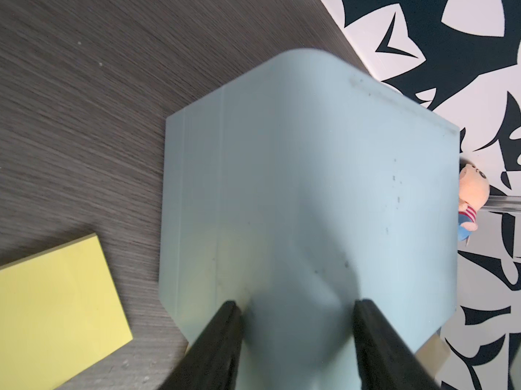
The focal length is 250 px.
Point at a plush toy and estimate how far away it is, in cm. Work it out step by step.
Position in the image: (473, 194)
Edges: (473, 231), (474, 166)
Size in pixels = sqrt((474 - 473)^2 + (231 - 166)^2) = 65 px
Physical size ≈ 13.9 cm
Distance = focal length * physical size / size in pixels = 250 * 13.9 / 65 = 53.5 cm
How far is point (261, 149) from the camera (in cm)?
8.4
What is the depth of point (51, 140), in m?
0.155
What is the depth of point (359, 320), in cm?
8.6
